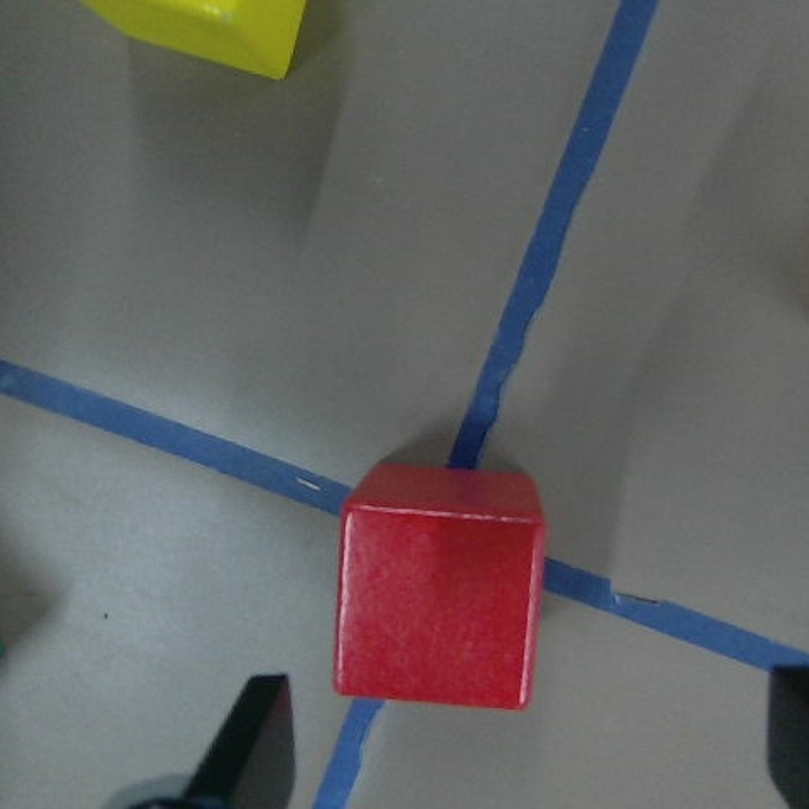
How far past the fingertips, in the pointing direction, is the red block at column 442, row 546? Use a full sentence.
Answer: Depth-wise, along the approach, the red block at column 442, row 546 lies in front of the fingers by 0.029 metres.
Which horizontal and vertical shift centers the end effector on the red block at column 442, row 546? Use a full sentence.
Answer: The gripper is lined up with the red block at column 442, row 546 once it moves 0.018 metres left and 0.020 metres up.
